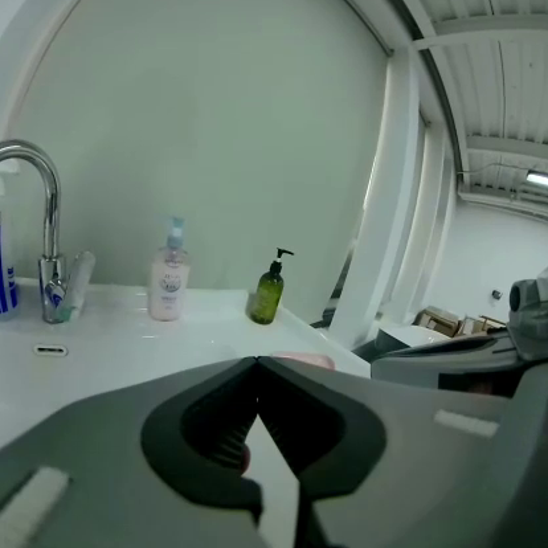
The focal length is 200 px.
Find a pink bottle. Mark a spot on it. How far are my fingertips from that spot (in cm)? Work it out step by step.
Where the fingertips would meet: pixel (270, 353), depth: about 11.0 cm
Pink bottle: pixel (170, 269), depth: about 32.7 cm
Forward = object depth - fingertip depth = 32.7 - 11.0 = 21.7 cm
Right of the fingertips: about -15.6 cm
Down from the fingertips: about -4.0 cm
Straight-line distance = sqrt(forward^2 + right^2 + down^2) = sqrt(21.7^2 + (-15.6)^2 + (-4.0)^2) = 27.0 cm
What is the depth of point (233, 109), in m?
0.545
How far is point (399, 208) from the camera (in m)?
1.029
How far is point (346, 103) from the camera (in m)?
0.819
